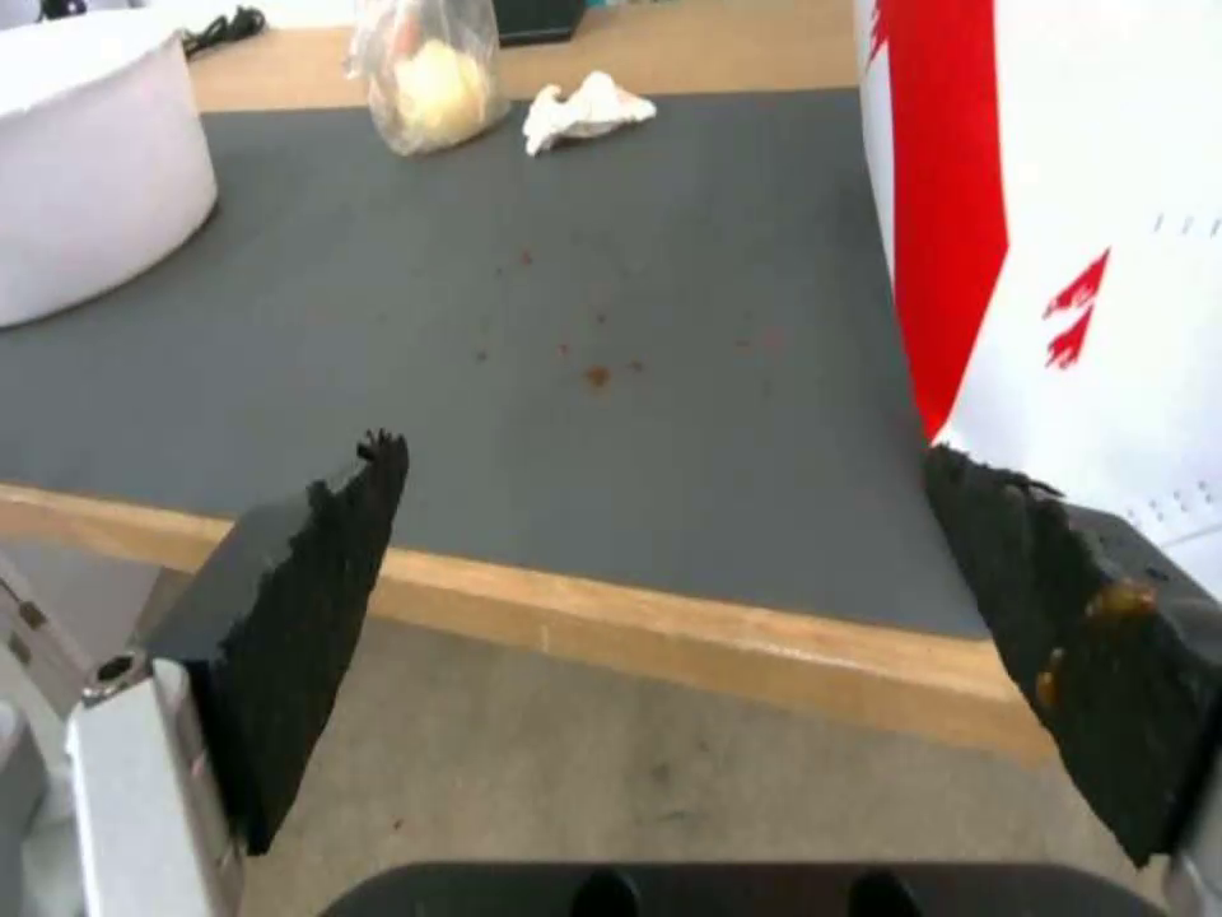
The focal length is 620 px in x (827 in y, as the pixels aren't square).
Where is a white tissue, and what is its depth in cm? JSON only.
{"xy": [600, 106], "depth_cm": 45.7}
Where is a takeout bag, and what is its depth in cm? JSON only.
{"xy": [1045, 135], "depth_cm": 14.2}
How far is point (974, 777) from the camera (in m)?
0.933
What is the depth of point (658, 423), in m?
0.265
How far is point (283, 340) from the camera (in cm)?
33.3
